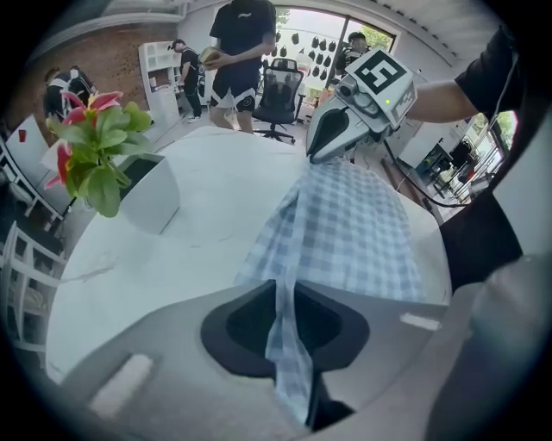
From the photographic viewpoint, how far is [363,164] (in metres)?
1.89

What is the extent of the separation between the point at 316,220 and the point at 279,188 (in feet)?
0.24

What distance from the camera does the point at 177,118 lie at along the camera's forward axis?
6.992 ft

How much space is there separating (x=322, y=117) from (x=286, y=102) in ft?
5.88

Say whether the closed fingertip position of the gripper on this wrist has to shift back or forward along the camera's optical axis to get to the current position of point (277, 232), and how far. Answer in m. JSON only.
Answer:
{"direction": "forward", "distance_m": 0.033}

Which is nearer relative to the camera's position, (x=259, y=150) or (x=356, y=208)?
(x=356, y=208)

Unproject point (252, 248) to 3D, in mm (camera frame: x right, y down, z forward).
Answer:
(-27, 34, 130)

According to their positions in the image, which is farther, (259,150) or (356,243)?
(259,150)

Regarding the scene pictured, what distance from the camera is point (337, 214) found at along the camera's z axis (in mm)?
156

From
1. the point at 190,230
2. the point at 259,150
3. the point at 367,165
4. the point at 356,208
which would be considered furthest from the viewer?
the point at 367,165

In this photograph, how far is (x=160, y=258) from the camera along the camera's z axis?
10.7 centimetres

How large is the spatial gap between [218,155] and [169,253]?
18.2cm

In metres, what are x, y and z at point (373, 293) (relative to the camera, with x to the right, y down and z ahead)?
(0.104, 0.085, 0.112)

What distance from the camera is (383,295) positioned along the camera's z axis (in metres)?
0.11

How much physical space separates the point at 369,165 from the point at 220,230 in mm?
2618

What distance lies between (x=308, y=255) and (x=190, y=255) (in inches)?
4.79

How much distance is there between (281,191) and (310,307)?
146mm

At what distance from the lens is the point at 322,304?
71 mm

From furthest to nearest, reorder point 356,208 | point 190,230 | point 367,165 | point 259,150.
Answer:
point 367,165
point 259,150
point 356,208
point 190,230

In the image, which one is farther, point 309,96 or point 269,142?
point 309,96

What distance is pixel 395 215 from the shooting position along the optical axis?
0.18 metres

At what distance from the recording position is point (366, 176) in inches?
8.93

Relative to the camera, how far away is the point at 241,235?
0.14 m

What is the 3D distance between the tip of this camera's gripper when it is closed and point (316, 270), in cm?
3.3

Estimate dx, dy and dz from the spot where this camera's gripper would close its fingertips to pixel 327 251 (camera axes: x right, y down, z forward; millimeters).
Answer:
(46, -14, 25)

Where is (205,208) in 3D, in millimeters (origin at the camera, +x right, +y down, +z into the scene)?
(-90, -9, 150)

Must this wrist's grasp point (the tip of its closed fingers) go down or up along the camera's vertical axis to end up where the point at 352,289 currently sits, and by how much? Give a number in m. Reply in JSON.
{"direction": "down", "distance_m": 0.024}
